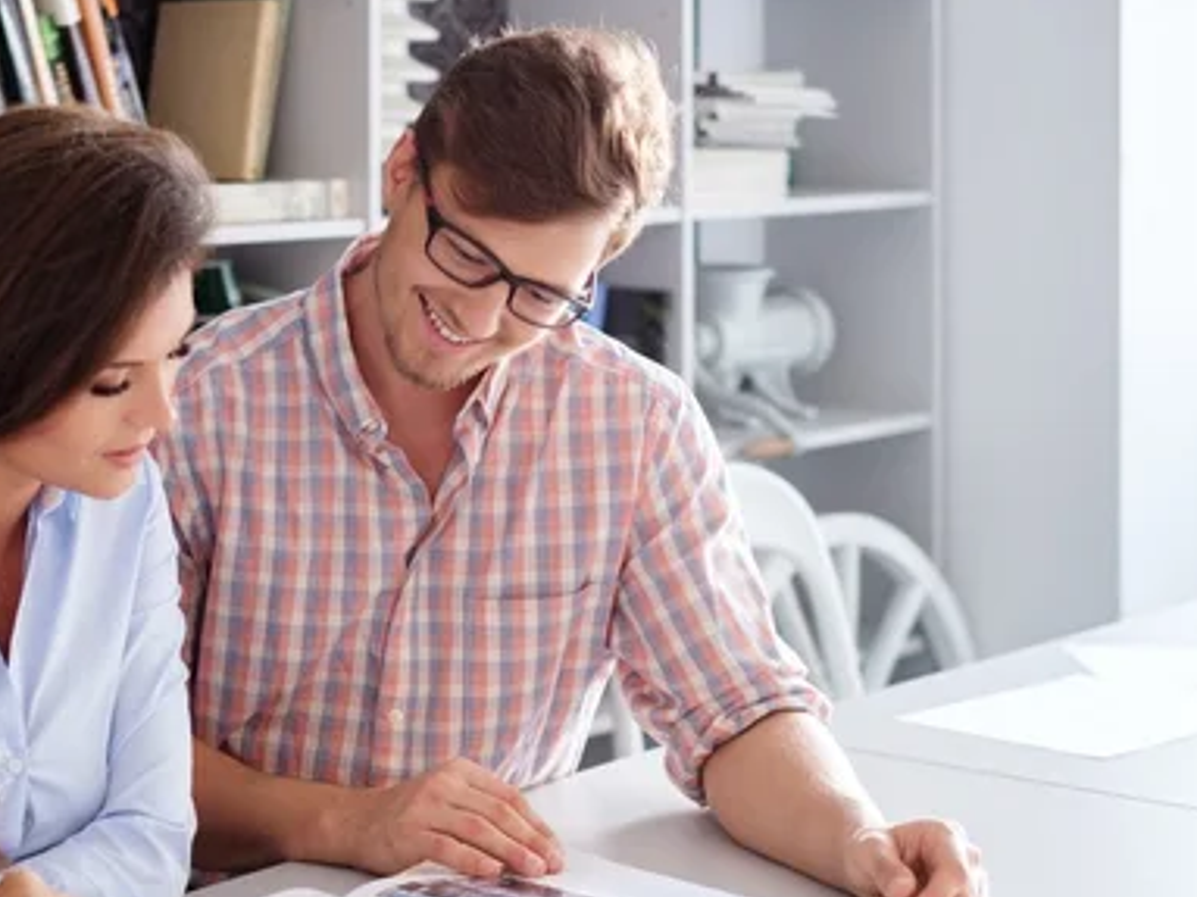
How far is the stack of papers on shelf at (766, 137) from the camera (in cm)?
355.5
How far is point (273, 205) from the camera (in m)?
2.943
